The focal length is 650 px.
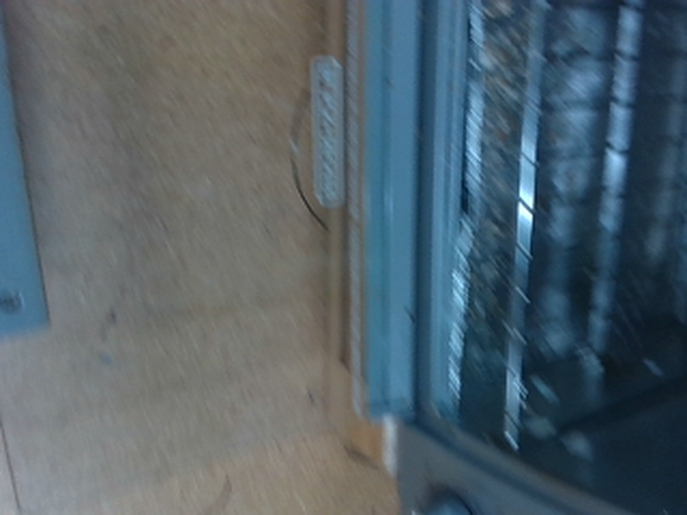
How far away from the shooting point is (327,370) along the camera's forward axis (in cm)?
38.2

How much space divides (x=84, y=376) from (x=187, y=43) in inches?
6.37

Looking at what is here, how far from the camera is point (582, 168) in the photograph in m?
0.35

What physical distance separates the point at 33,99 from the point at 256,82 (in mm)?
98

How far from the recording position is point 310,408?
384mm

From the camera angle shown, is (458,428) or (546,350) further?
(546,350)

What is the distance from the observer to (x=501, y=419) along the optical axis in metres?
0.30

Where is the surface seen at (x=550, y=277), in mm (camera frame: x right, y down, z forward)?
(108, 13, 362)

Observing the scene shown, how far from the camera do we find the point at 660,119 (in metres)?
0.37

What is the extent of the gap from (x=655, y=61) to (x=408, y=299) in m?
0.19

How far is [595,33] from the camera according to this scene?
1.088 ft

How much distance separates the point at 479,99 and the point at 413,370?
0.426ft

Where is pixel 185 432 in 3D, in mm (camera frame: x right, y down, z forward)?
(-88, 94, 347)

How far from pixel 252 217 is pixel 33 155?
10.3cm

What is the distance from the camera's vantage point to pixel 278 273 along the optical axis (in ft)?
1.15

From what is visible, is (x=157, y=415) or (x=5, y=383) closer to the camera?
(x=5, y=383)

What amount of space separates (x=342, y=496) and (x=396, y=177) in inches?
8.91

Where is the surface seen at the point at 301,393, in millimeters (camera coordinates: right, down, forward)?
(-30, 80, 378)

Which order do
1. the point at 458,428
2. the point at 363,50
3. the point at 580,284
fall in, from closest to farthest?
the point at 363,50, the point at 458,428, the point at 580,284

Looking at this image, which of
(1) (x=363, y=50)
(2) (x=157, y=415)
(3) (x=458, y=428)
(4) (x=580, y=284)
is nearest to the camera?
(1) (x=363, y=50)

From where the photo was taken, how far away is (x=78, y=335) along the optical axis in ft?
1.00

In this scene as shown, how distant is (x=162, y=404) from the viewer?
13.24 inches
